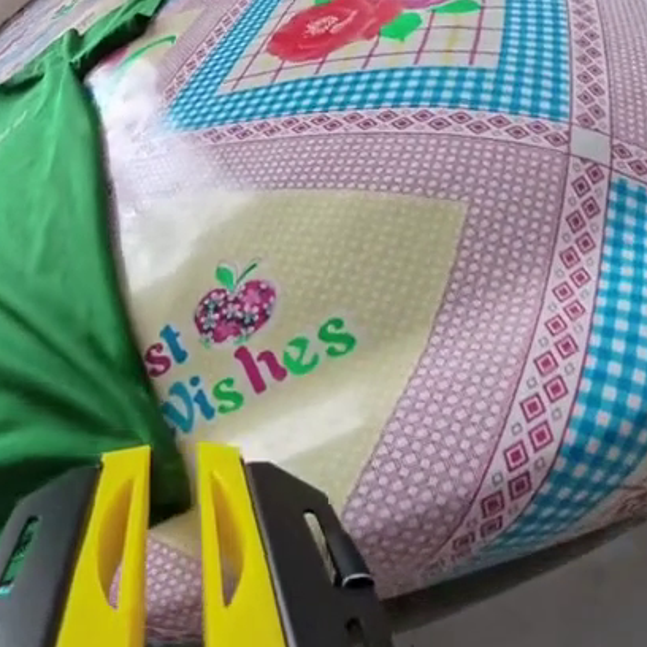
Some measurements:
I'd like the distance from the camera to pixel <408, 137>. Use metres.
Looking through the camera, pixel <408, 137> is about 0.256 metres away.
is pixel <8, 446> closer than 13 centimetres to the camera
no
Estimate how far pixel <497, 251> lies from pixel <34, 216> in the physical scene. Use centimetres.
The segment joining pixel <34, 216> and pixel <497, 251> has a length of 35.9 centimetres.
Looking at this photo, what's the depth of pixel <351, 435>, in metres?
Relative to the camera, pixel <351, 435> sits at a depth of 0.192 metres.
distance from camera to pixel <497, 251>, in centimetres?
Looking through the camera, pixel <497, 251> is about 21.9 centimetres away.
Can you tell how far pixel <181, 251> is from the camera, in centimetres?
Measured from the camera, pixel <181, 251> is 26.6 centimetres away.
